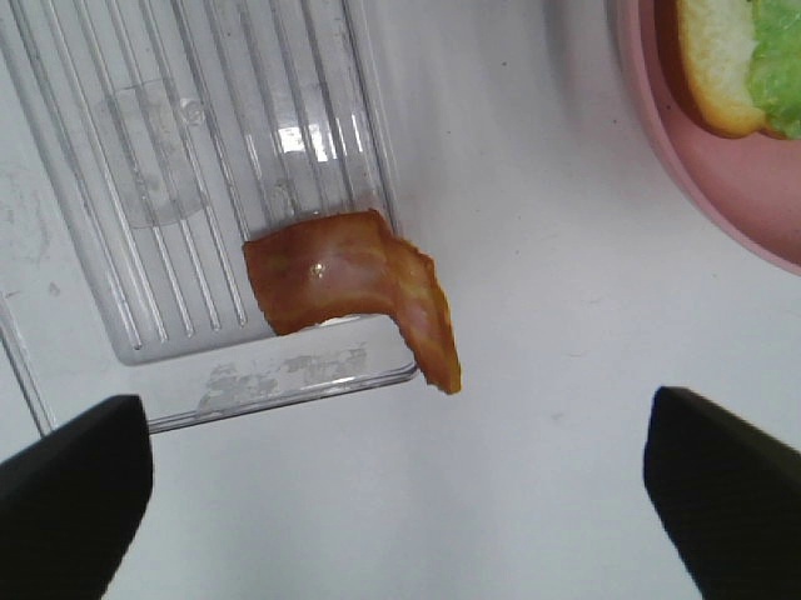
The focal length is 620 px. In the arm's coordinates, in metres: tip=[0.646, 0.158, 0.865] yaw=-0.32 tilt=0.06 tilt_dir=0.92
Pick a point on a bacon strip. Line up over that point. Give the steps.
Bacon strip: at (357, 285)
Spot straight below the gripper: (389, 291)
Offset right in the picture ≈ -0.012 m
Offset up in the picture ≈ -0.012 m
Picture right, in the arm's axes = (cos(yaw), sin(yaw)) = (cos(-0.32), sin(-0.32)) = (0.949, -0.315)
Picture up, in the arm's axes = (-sin(yaw), cos(yaw)) = (0.315, 0.949)
Move = offset right * picture right + offset up * picture up = -0.012 * (0.949, -0.315) + (-0.012) * (0.315, 0.949) = (-0.015, -0.008) m
Goal = tip + move = (0.646, 0.158) + (-0.015, -0.008) = (0.631, 0.150) m
Length of the move = sqrt((-0.015)^2 + (-0.008)^2) = 0.017 m
Lined up already (within 0.02 m)? 0.017 < 0.02, so yes
